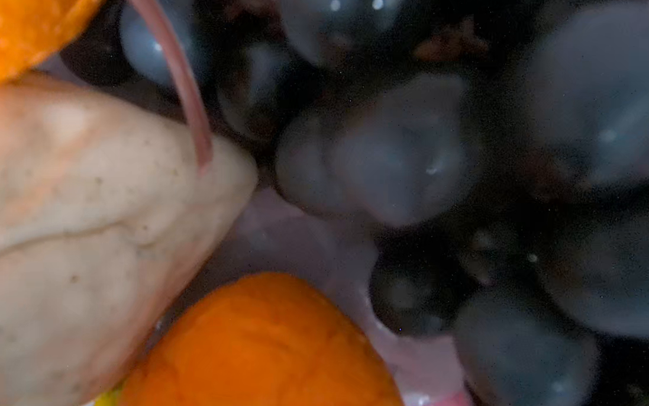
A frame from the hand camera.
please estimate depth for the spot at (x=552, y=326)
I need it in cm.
5.8 cm

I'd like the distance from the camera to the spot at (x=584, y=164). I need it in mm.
45 mm

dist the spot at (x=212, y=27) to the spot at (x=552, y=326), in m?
0.065 m

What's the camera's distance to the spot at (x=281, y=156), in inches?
2.6 in

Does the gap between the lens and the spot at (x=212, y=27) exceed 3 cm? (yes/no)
yes

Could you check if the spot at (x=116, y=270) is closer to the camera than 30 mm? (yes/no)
no

